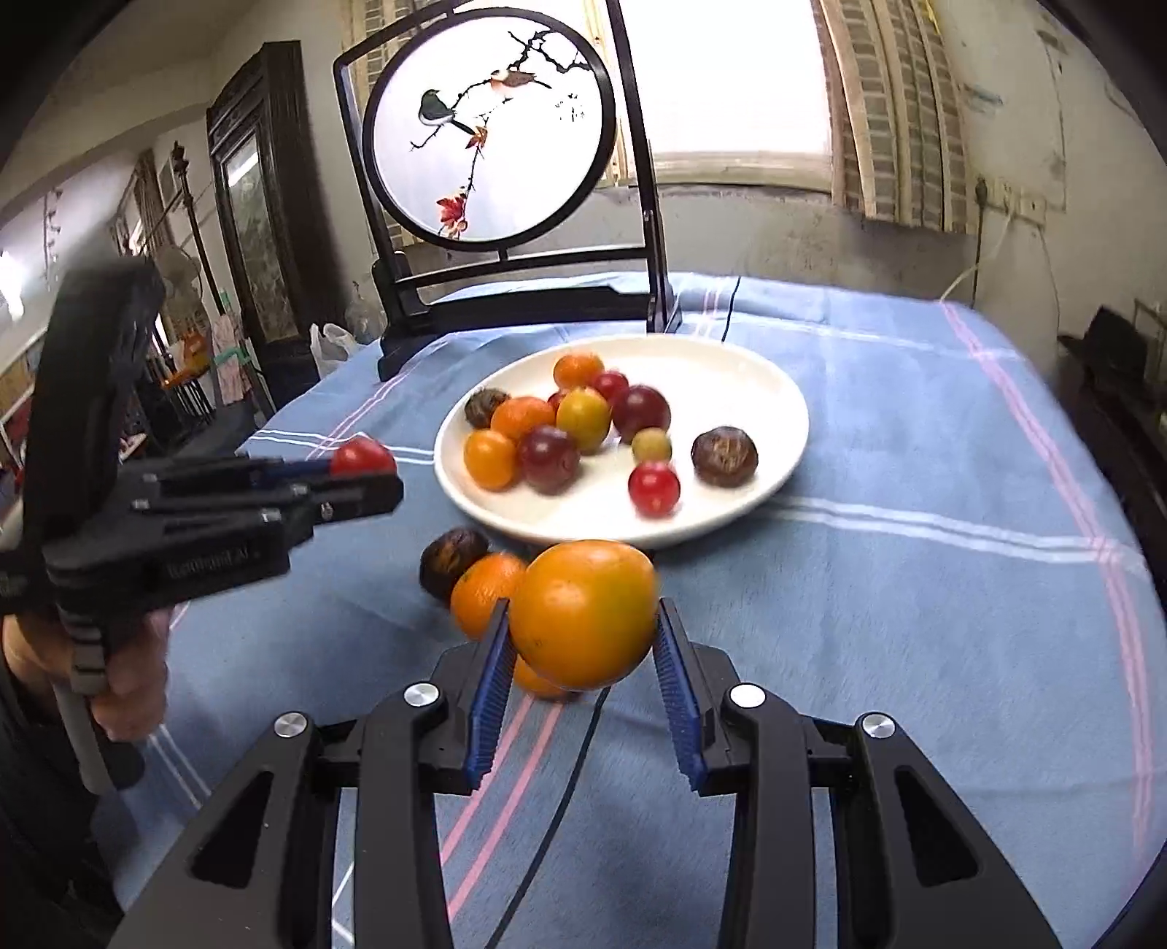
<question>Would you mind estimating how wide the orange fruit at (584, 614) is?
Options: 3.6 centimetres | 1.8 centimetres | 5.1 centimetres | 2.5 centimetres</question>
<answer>3.6 centimetres</answer>
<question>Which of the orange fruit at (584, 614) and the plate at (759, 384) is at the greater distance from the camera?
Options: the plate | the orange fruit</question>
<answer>the plate</answer>
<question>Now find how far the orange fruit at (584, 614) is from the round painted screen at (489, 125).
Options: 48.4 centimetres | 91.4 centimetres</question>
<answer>48.4 centimetres</answer>
